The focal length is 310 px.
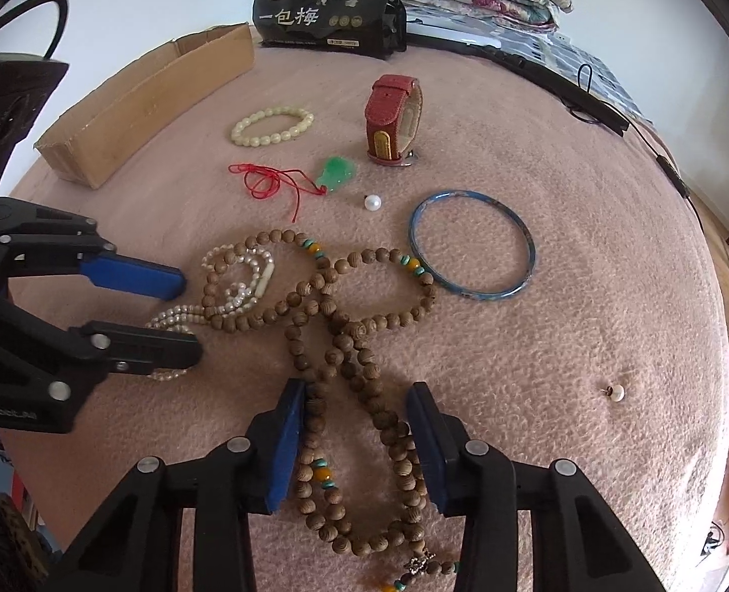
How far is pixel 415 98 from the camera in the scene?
17.3cm

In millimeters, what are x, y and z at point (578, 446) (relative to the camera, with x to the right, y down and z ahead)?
(97, 66, 102)

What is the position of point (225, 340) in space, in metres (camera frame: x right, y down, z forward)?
(-0.062, 0.020, 0.127)

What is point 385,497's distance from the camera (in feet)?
0.319

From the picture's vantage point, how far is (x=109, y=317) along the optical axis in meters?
0.131

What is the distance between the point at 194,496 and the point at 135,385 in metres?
0.086

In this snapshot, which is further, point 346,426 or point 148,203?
point 148,203

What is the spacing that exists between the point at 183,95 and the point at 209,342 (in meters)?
0.269

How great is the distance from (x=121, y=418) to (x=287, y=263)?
0.116m

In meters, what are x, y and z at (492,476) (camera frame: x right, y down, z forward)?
(0.032, 0.043, 0.061)

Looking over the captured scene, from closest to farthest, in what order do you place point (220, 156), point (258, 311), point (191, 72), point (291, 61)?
point (258, 311)
point (220, 156)
point (191, 72)
point (291, 61)

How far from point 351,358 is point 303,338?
0.072 ft

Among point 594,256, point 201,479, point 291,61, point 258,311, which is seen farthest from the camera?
point 291,61

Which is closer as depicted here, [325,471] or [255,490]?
[255,490]

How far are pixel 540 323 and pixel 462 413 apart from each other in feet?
0.196

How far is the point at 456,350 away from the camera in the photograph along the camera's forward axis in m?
0.126

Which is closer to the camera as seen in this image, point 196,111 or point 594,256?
point 594,256

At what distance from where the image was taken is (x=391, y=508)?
0.312 feet

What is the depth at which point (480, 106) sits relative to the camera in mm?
237

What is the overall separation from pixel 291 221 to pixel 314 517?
140mm

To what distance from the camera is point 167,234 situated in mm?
156

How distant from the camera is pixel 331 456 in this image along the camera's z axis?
105mm

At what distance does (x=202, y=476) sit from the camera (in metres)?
0.061
